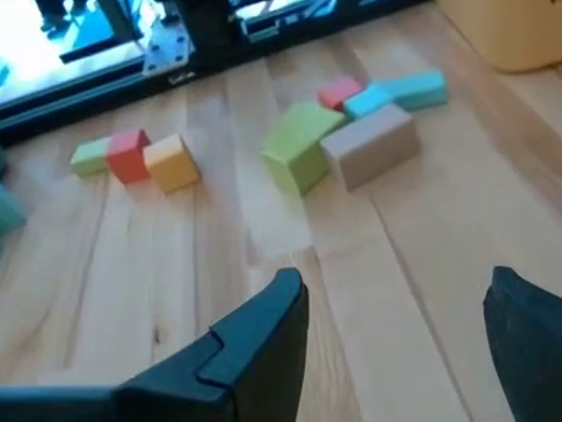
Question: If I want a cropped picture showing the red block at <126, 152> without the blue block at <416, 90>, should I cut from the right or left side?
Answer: Right.

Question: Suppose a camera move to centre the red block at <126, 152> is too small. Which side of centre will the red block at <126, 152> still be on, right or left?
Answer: Left.

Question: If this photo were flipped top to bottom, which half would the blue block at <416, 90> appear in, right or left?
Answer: Right.

